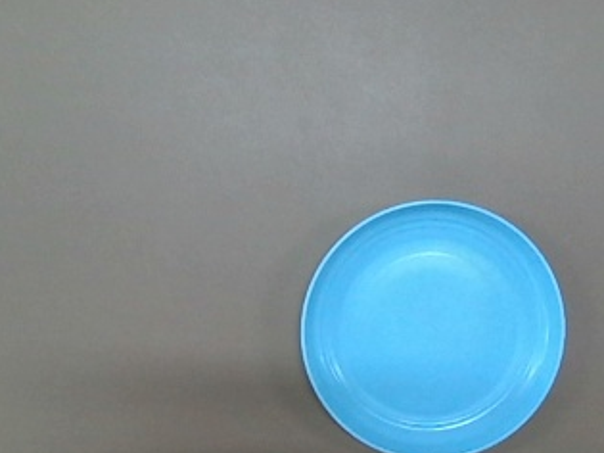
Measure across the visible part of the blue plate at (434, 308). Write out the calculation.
Real span ≈ 19.6 cm
Opposite edges: (302, 331), (564, 331)
Span in the image = 564 − 302 = 262 px
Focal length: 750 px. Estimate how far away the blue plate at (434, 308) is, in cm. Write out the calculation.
Depth = focal length × real span / span in the image = 750 × 19.6 / 262 = 56.1 cm
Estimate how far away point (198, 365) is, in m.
0.583
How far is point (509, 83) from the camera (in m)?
0.560
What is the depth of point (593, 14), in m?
0.554
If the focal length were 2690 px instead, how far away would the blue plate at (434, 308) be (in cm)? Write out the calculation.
Depth = focal length × real span / span in the image = 2690 × 19.6 / 262 = 201.2 cm
